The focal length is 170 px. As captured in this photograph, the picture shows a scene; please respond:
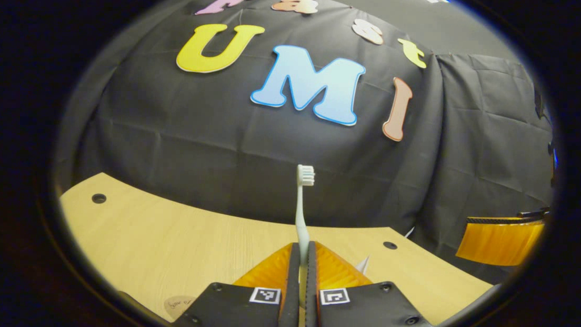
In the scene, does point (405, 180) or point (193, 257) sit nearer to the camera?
point (193, 257)

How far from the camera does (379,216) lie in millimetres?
712

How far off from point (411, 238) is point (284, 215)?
0.75 metres

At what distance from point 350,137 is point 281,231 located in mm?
492

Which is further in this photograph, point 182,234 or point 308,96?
point 308,96

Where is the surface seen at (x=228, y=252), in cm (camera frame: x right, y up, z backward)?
(-14.1, -21.7, -30.3)

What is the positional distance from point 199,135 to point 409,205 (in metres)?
1.07

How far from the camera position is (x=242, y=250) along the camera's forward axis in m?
0.33

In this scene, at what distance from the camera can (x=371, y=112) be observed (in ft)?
2.15

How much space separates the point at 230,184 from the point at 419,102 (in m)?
1.07

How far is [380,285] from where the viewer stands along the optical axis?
5.4 cm

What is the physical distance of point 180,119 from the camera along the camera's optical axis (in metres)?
0.52

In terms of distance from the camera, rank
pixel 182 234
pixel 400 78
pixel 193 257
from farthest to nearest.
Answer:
pixel 400 78 > pixel 182 234 > pixel 193 257

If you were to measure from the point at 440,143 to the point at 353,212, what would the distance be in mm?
695

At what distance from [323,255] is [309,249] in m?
0.01

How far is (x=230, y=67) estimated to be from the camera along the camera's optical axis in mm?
540

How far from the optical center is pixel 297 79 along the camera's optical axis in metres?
0.60

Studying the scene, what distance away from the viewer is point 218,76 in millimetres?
536

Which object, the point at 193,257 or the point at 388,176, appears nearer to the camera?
the point at 193,257

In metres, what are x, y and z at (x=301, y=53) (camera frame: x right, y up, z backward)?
(0.035, 0.539, -0.585)

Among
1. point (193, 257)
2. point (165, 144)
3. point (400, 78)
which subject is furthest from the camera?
point (400, 78)

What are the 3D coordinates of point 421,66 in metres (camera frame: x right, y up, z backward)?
(0.834, 0.746, -0.670)

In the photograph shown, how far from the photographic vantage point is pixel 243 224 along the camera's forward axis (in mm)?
441
